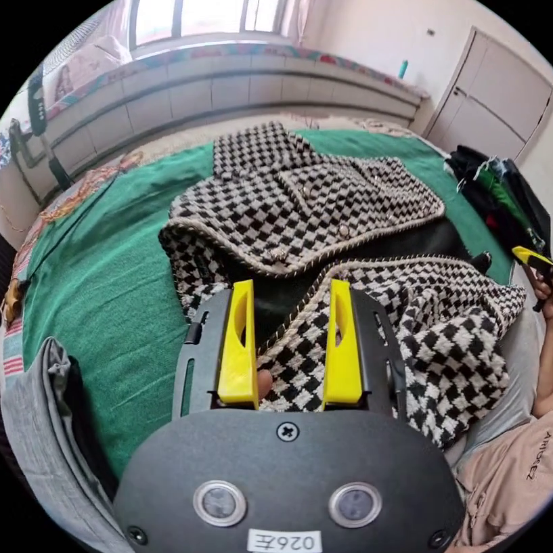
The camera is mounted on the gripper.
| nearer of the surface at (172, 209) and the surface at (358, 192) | the surface at (172, 209) |
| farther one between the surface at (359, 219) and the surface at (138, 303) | the surface at (359, 219) |
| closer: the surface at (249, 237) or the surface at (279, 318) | the surface at (279, 318) |
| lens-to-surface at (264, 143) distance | 16.4 inches |
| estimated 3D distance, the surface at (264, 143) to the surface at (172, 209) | 11.7 inches |
